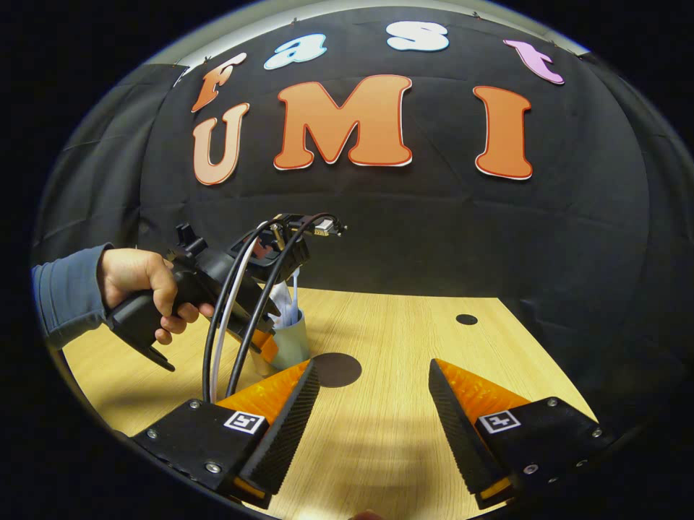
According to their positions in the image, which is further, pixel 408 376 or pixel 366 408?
pixel 408 376

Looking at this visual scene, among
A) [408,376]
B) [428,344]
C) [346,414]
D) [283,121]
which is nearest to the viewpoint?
[346,414]

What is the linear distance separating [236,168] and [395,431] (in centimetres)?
84.3

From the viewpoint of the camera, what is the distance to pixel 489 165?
1.485 ft

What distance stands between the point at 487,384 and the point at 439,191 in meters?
0.53

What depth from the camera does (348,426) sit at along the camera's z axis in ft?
0.71

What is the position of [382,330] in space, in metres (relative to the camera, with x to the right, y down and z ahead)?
(0.074, 0.170, 0.472)

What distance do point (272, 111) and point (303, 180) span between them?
29.2 cm

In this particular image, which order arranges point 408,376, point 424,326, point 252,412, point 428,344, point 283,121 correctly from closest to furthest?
point 252,412
point 408,376
point 428,344
point 424,326
point 283,121

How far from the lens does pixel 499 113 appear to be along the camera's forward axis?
0.38m

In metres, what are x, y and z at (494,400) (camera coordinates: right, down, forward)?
(0.068, 0.077, 0.075)

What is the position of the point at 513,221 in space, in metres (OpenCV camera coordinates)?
(0.429, -0.120, 0.488)

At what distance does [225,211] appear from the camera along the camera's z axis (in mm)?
733

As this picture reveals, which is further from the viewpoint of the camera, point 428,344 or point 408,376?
point 428,344

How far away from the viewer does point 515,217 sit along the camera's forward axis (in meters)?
0.48

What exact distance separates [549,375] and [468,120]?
65.7cm

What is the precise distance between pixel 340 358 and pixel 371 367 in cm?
5.8

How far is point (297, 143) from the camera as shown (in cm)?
56.5

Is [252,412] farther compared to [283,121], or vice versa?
[283,121]

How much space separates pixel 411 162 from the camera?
511mm

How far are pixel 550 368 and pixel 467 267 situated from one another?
388 mm

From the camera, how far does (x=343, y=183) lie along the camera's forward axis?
58.3 centimetres

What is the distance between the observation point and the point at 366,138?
20.12 inches
